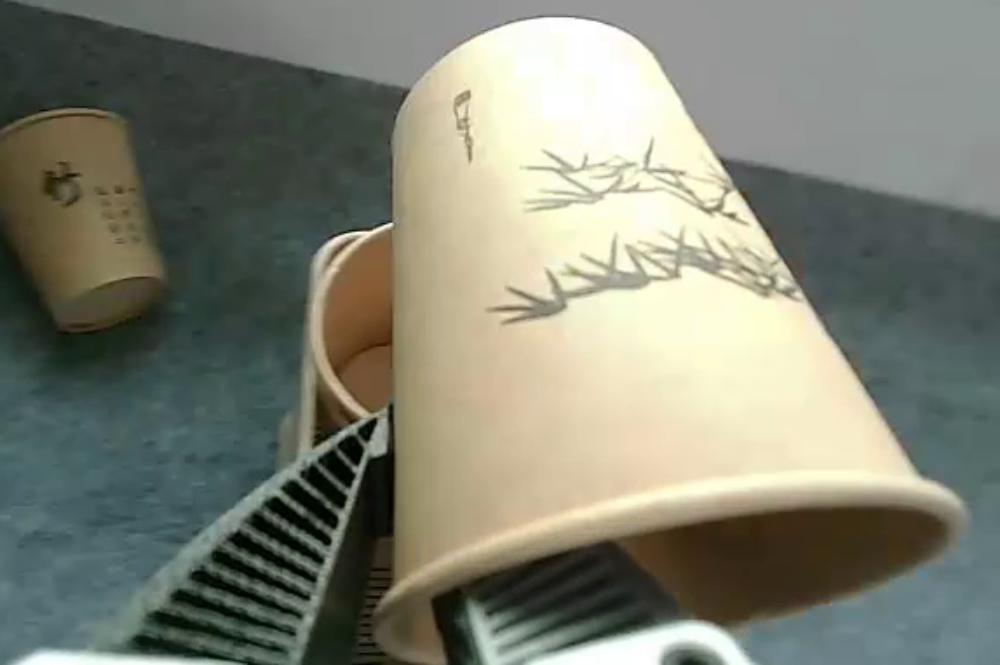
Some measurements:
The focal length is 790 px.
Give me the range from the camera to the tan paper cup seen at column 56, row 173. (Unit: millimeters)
358 millimeters.

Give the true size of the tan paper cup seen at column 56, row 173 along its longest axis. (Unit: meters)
0.102 meters.

